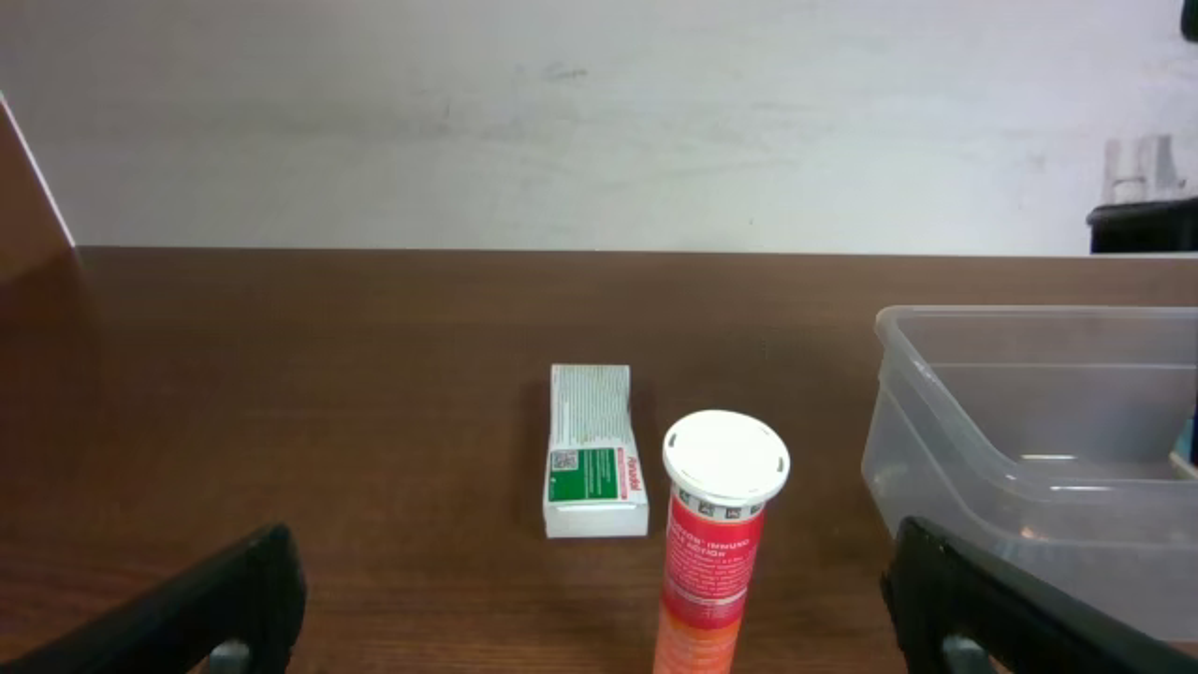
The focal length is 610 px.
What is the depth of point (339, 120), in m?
0.562
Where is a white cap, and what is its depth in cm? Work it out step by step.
Pixel: (725, 452)
Edges: (665, 438), (785, 478)
Size in pixels = √((785 - 665)² + (478 - 438)²) = 126 px
Actual size ≈ 3.3 cm
Distance from the camera = focal length × actual size / size in pixels = 610 × 3.3 / 126 = 16.0 cm
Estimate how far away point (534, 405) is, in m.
0.404
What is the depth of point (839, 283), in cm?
56.6
